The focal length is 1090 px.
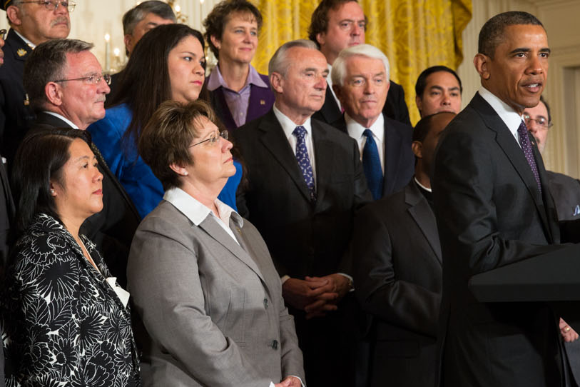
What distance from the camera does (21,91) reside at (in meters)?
3.78

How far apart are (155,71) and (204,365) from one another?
3.68 ft

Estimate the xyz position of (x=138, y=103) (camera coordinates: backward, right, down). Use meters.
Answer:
(-3.54, -0.50, -0.29)

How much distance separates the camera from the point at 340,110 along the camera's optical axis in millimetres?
4630

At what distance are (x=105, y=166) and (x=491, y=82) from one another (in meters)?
1.15

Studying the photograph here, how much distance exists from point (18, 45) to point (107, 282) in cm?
150

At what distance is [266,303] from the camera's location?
306cm

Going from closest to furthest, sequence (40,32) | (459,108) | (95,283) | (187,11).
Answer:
(95,283) → (40,32) → (459,108) → (187,11)

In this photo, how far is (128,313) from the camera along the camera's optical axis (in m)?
2.82

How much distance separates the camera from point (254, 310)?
301 cm

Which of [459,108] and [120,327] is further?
[459,108]

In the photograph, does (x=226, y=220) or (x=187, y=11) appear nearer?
(x=226, y=220)

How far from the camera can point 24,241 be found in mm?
2688

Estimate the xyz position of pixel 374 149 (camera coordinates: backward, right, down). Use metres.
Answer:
(-4.42, 0.34, -0.18)

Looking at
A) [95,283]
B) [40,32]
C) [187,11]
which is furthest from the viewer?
[187,11]

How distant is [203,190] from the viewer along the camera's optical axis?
3077 mm

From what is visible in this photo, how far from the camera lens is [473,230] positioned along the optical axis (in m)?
2.79

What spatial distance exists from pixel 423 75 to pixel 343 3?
52 centimetres

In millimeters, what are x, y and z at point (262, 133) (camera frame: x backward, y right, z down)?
(-4026, -101, -222)

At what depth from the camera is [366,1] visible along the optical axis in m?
7.37

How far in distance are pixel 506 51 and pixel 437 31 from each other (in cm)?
482

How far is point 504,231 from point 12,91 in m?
1.81
